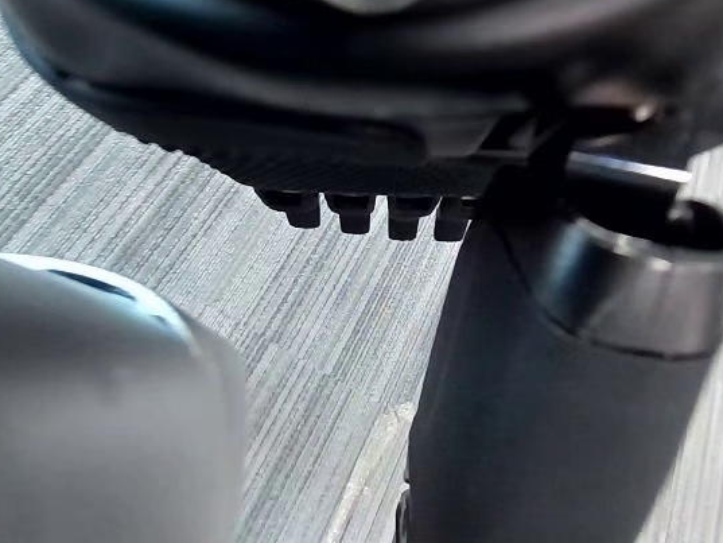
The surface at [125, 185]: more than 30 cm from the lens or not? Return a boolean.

true

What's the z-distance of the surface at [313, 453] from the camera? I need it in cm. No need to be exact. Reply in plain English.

From where the picture was taken, the surface at [313, 453] is about 59 cm away.

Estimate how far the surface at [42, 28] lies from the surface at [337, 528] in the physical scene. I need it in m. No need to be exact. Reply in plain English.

The vector from the surface at [337, 528] to the surface at [42, 28] has a length of 0.67 m.

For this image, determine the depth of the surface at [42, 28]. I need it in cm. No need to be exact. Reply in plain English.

The camera is separated from the surface at [42, 28] by 5 cm.

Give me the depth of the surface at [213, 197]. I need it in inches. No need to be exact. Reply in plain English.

The depth of the surface at [213, 197] is 23 in.

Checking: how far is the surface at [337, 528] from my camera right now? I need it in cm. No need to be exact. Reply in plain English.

The surface at [337, 528] is at a depth of 58 cm.

